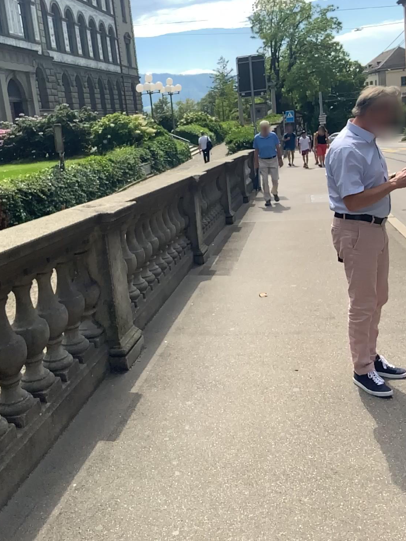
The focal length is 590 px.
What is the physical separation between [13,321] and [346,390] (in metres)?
1.85

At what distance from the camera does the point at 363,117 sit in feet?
10.1

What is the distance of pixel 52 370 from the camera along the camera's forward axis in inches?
123

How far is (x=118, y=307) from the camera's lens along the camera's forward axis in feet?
12.5

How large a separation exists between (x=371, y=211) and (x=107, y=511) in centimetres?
198

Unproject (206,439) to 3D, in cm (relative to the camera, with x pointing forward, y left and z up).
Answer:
(292, -2, -82)

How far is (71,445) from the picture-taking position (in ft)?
9.51

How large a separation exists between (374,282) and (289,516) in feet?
4.66

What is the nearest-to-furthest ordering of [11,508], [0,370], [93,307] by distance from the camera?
1. [11,508]
2. [0,370]
3. [93,307]

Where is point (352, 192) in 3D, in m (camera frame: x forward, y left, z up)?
(3.11, -0.79, 0.42)

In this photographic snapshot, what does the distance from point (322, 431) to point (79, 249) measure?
1.67 metres

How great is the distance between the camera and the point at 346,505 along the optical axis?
7.82 ft

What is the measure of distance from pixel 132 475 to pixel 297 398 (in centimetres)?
108

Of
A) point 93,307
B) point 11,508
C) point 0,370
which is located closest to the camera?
point 11,508

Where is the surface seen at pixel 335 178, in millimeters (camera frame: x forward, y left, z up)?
(3146, -712, 494)

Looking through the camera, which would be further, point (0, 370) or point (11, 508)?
point (0, 370)

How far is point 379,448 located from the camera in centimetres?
278

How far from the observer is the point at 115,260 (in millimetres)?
3775

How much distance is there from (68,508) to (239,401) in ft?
3.89

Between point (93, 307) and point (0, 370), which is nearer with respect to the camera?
point (0, 370)

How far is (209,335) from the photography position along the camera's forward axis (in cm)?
435

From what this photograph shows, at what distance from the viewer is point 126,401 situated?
3.36 m
